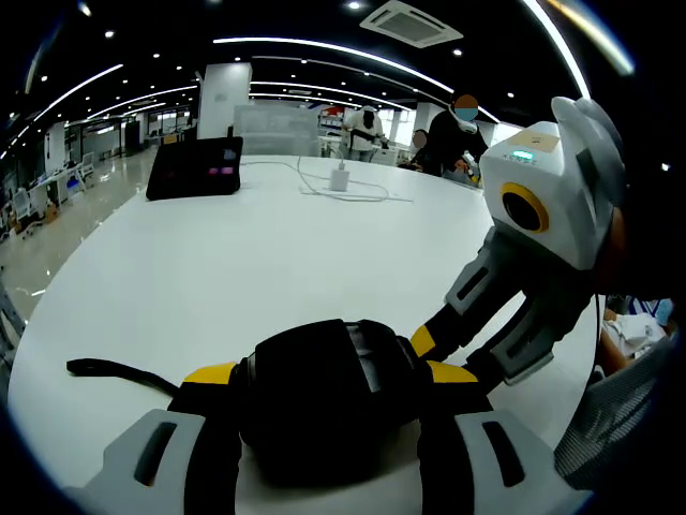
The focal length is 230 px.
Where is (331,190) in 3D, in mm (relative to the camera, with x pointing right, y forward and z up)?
(-15, 539, 173)

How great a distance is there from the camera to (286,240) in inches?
12.29

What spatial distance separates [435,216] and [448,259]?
0.231m

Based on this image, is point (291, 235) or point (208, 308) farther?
point (291, 235)

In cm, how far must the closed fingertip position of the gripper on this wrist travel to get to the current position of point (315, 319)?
9.0

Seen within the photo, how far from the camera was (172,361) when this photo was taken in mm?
131

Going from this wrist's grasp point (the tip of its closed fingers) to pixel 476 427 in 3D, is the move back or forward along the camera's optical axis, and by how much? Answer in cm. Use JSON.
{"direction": "back", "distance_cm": 6.9}

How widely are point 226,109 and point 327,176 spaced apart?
503.6 centimetres

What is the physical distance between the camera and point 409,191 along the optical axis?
2.376 ft

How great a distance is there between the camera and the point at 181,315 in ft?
0.561

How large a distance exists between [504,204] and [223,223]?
1.181 feet

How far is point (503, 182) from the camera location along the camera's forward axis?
0.079m

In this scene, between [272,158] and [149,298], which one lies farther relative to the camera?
[272,158]

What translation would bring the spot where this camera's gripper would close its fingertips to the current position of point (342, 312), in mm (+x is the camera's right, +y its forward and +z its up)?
(1, 98, 9)

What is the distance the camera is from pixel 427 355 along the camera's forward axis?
0.431 ft

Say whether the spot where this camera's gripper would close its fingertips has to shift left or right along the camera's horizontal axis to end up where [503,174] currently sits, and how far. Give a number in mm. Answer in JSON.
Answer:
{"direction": "right", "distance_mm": 70}

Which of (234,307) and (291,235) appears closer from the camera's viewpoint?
(234,307)

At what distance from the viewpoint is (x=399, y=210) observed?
51.0 centimetres

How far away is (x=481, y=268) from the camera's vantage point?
0.127 meters

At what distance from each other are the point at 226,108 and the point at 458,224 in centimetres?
542.6

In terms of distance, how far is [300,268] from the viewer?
0.864 ft

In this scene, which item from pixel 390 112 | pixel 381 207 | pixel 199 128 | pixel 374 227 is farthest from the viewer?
pixel 390 112

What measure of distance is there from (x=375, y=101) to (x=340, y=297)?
689.6 cm

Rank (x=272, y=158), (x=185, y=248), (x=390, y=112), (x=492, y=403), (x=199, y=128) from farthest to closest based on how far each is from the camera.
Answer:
1. (x=390, y=112)
2. (x=199, y=128)
3. (x=272, y=158)
4. (x=185, y=248)
5. (x=492, y=403)

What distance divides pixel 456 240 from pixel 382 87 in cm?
667.2

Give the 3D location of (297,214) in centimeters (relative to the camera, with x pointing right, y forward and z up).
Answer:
(-7.2, 39.7, 8.4)

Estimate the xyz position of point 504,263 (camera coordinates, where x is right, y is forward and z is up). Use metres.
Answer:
(0.101, 0.111, -0.001)
